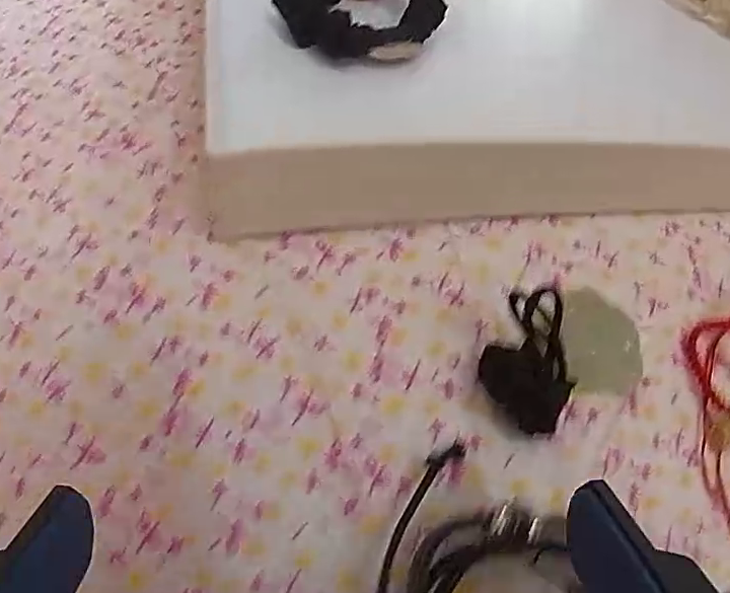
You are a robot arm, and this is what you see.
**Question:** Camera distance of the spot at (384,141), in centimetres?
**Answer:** 15.5 centimetres

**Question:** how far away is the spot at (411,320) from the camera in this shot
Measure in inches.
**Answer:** 6.6 inches

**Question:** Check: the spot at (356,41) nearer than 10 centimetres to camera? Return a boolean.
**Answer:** False

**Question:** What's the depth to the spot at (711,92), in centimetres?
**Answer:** 24.5 centimetres

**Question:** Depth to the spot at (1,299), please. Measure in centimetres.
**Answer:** 16.2 centimetres

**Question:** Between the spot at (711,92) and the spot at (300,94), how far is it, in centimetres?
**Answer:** 18.5 centimetres

